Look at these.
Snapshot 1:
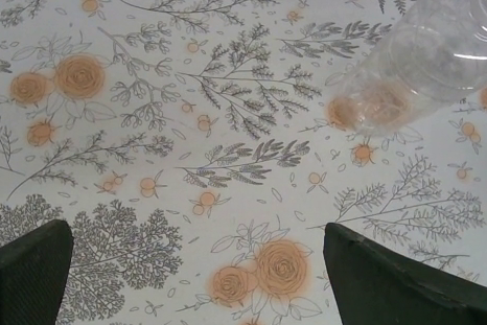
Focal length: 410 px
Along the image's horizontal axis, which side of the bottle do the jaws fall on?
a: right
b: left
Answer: b
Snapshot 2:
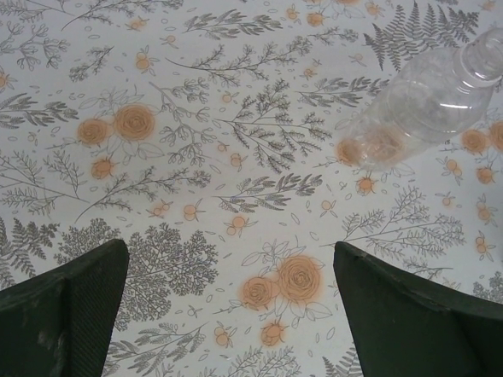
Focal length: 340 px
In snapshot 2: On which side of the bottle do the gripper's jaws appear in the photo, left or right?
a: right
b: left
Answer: b
